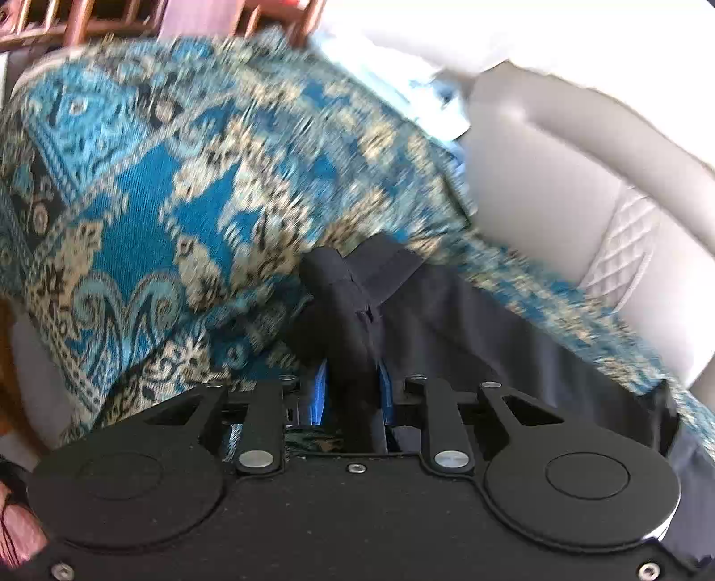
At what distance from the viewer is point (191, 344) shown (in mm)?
159

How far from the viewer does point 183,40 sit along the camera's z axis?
191 mm

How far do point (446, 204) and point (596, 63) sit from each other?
440 millimetres

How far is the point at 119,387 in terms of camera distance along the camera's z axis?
134 millimetres

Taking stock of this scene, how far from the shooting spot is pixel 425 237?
412 mm

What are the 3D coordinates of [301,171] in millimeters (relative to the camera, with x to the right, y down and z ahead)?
(-40, -82, 237)

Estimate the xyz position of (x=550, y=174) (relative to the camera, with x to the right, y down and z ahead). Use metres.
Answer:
(0.316, -0.175, 0.457)

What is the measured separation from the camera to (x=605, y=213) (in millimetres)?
415

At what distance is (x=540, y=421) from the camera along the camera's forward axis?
0.076 metres

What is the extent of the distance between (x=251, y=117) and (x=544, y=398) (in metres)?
0.282

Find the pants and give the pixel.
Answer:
[349, 304]

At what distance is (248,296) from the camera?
0.192m

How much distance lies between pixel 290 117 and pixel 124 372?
218 mm

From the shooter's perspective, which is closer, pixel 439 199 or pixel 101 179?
pixel 101 179

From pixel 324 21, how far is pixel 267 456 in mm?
1231

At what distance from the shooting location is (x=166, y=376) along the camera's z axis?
0.144 metres

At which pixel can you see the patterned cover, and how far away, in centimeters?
[179,179], 16.0 centimeters

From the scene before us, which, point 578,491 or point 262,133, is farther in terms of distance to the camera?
point 262,133

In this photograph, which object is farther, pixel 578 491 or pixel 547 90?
pixel 547 90
